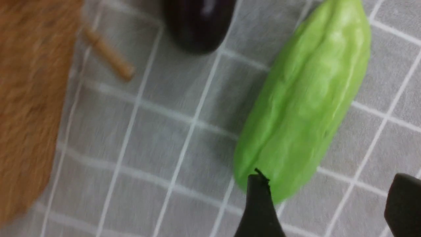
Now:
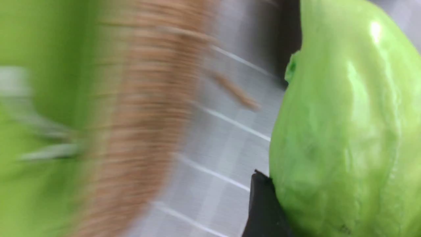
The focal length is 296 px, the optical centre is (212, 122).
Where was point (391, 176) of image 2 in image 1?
moved
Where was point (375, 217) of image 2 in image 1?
moved
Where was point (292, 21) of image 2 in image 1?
out of view
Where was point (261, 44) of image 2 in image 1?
out of view
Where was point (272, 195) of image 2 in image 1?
on the gripper
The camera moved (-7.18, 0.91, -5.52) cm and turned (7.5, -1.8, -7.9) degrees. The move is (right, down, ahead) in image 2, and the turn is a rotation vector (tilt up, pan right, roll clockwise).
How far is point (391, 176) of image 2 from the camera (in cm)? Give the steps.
In image 1: it moved, so can't triangulate
Depth ≈ 8.1 cm
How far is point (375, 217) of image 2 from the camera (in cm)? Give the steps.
In image 1: it moved, so can't triangulate
Depth ≈ 8.2 cm
